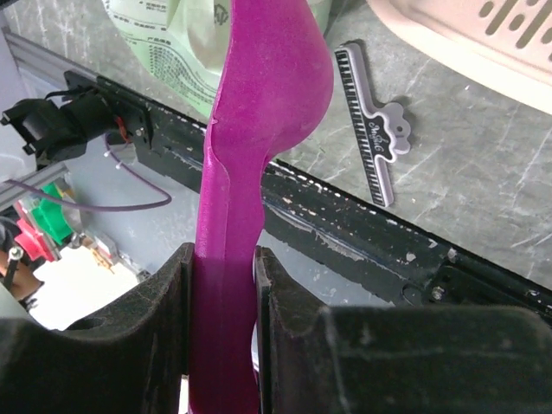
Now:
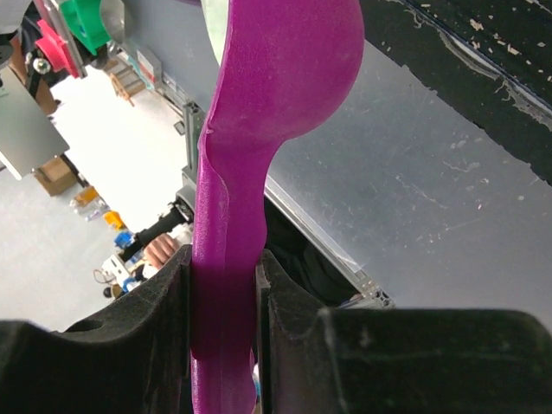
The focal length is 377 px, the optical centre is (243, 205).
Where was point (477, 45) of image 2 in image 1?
[293, 212]
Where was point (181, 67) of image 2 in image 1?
[129, 245]
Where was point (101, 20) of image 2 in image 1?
[63, 217]
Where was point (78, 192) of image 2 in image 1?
hidden
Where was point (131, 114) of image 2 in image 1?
[112, 282]
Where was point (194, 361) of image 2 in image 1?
moved
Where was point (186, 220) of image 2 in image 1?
hidden
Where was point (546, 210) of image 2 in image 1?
hidden
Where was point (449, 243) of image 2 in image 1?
hidden
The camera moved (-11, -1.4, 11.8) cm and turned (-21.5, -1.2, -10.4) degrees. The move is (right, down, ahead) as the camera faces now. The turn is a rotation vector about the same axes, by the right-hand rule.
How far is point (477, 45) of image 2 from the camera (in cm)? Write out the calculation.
Same point in image 1: (293, 212)
Lens distortion: small
Corrected for the turn = (293, 212) rotated by (21.5, 1.2, 10.4) degrees = (316, 76)
Shift in x = 316 - 477 = -161 px
Pixels from centre = 316 - 243 = 73 px
Depth = (focal length · move right - pixels from centre · move ahead) / shift = (377 · (-11) - 73 · 11.8) / (-161) = (-4147 - 861.4) / (-161) = -5008.4 / (-161) = 31.1 cm
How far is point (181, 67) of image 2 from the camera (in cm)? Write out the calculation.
Same point in image 1: (129, 245)
Lens distortion: small
Corrected for the turn = (129, 245) rotated by (21.5, 1.2, 10.4) degrees = (141, 80)
Shift in x = 141 - 181 = -40 px
Pixels from centre = 141 - 243 = -102 px
Depth = (focal length · move right - pixels from centre · move ahead) / shift = (377 · (-11) - (-102) · 11.8) / (-40) = (-4147 - (-1203.6)) / (-40) = -2943.4 / (-40) = 73.6 cm
